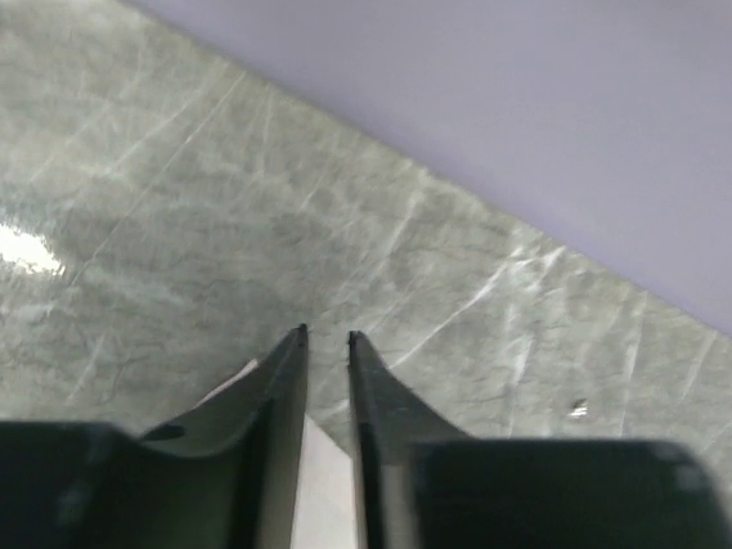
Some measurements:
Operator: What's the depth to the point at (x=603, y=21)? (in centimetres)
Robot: 30.7 cm
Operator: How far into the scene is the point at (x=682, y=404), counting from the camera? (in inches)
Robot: 14.6 in
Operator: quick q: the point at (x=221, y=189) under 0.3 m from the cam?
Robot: yes
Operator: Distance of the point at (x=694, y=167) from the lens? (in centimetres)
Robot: 35.9 cm
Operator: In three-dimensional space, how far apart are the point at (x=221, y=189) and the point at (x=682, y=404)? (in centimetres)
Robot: 35.9 cm
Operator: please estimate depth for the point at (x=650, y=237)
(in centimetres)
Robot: 34.2 cm
